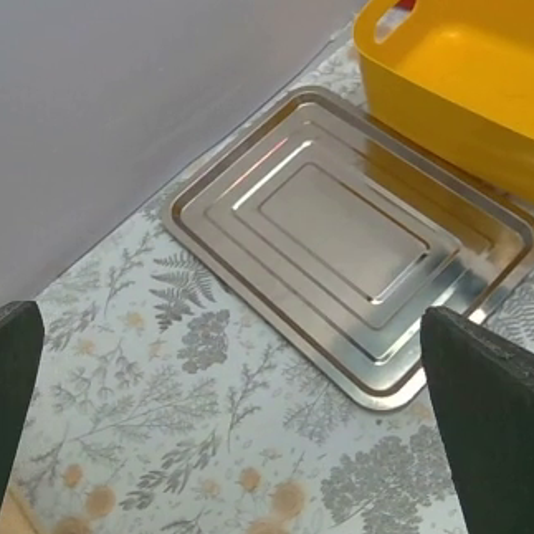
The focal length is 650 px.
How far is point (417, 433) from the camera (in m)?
0.573
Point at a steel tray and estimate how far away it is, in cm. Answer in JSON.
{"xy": [338, 227], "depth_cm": 69.6}
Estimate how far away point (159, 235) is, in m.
0.741
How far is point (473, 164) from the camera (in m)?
0.659
